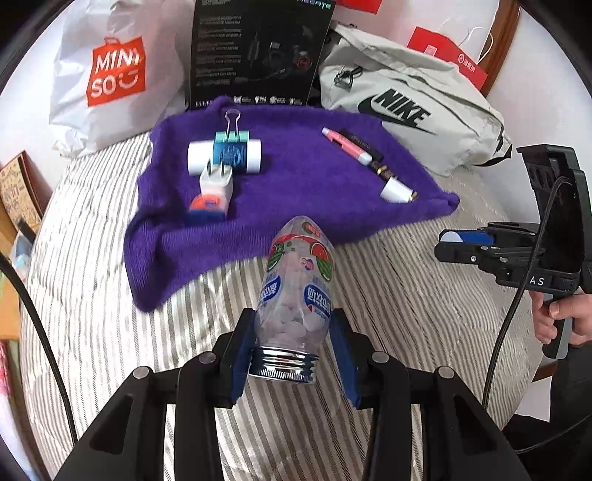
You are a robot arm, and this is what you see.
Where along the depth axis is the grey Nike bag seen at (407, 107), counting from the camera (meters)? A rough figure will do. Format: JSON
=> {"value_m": 0.28}
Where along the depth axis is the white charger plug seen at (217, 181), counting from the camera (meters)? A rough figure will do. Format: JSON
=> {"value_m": 0.18}
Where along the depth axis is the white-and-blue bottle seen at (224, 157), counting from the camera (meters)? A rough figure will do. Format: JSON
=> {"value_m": 0.20}
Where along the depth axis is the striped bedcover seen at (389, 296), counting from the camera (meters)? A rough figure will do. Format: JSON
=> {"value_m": 0.19}
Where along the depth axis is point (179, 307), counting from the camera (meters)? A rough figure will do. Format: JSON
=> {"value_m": 0.16}
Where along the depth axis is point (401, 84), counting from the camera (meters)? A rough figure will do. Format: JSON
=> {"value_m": 0.27}
